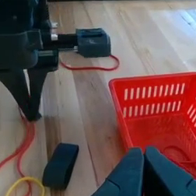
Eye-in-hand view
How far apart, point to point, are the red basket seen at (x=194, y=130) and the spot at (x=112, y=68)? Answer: 15.7 cm
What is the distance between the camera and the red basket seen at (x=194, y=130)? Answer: 29.1 cm
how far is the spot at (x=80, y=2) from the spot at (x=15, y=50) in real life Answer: 38.4 cm
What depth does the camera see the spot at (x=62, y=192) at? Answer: 23.9 cm
